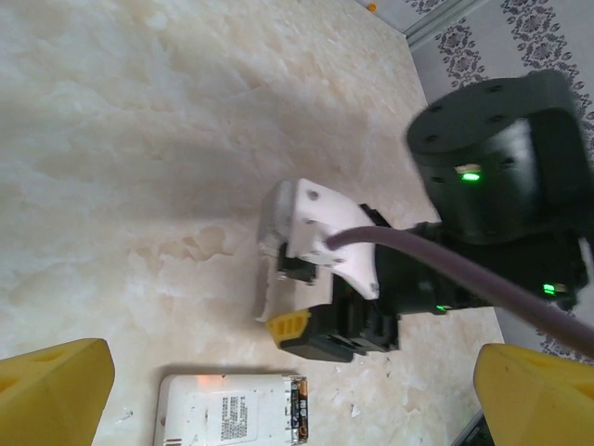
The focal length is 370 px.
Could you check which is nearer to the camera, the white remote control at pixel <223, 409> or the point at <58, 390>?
the point at <58, 390>
